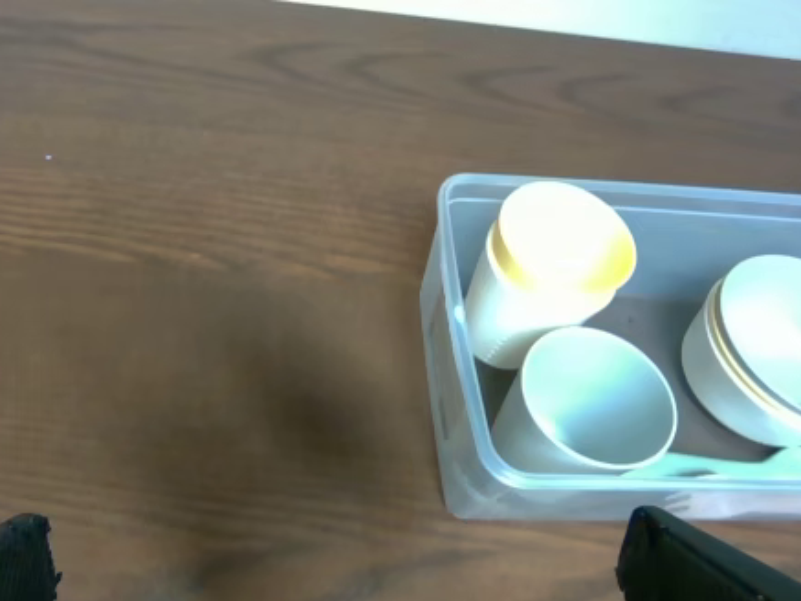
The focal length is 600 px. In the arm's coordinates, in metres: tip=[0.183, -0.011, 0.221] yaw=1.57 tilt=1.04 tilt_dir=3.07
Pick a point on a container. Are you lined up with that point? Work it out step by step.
Container: pixel (701, 228)
Spot straight below the gripper: below the picture
Gap right in the picture: about 0.259 m
Gap up in the picture: about 0.239 m
Picture right, in the arm's axes = (cos(yaw), sin(yaw)) = (cos(1.57), sin(1.57)) = (0.001, 1.000)
Picture up, in the arm's axes = (-sin(yaw), cos(yaw)) = (-1.000, 0.001)
Move = gap right * picture right + gap up * picture up = 0.259 * (0.001, 1.000) + 0.239 * (-1.000, 0.001) = (-0.239, 0.259) m
New position = tip + move = (0.183, -0.011) + (-0.239, 0.259) = (-0.056, 0.248) m
Distance to move = sqrt((-0.239)^2 + 0.259^2) = 0.352 m
Lined up (within 0.02 m)? 0.352 >= 0.02, so no
